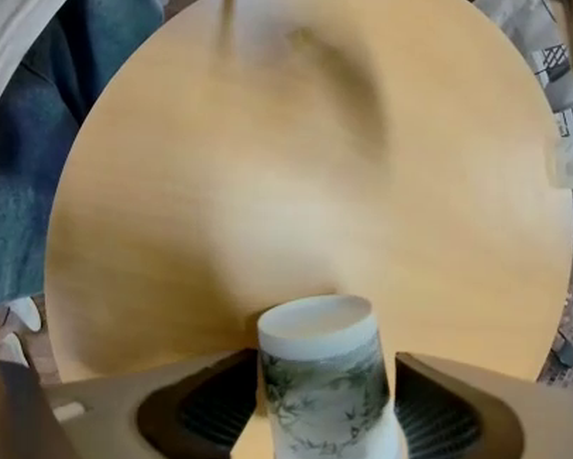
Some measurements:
depth to the white paper cup @ <325, 397>: 0.058 m
deeper of the spot at pixel <422, 165> and the spot at pixel <185, 85>: The spot at pixel <422, 165>
depth reading for the spot at pixel <275, 57>: 0.113 m
depth to the spot at pixel <330, 206>: 0.123 m
